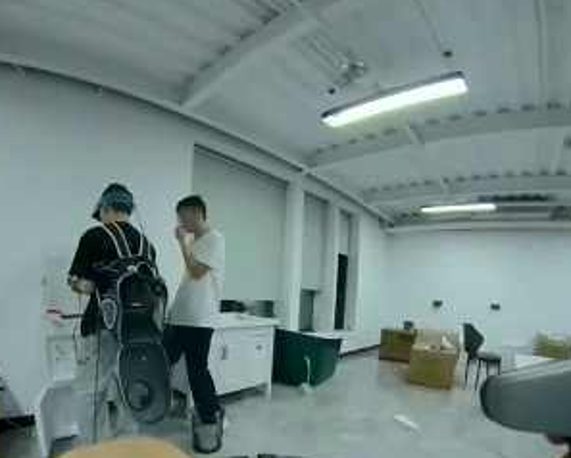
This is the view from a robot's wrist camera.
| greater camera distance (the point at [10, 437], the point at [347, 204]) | the point at [347, 204] |
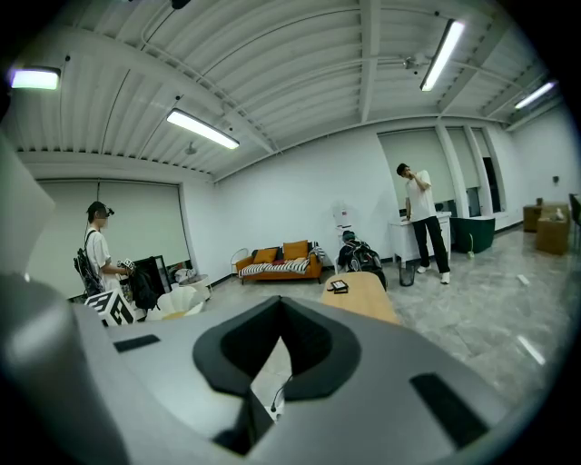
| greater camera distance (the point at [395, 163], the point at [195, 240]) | the point at [195, 240] |
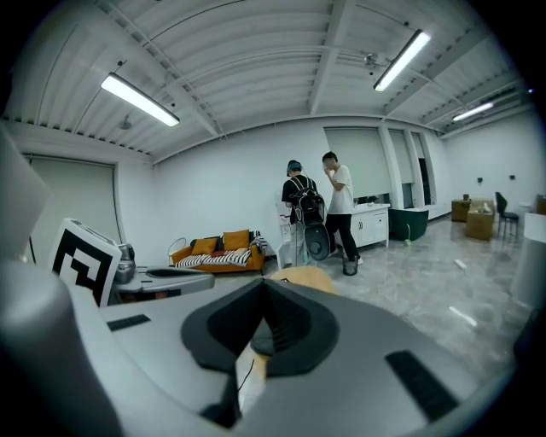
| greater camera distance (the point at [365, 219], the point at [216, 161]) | the point at [216, 161] |
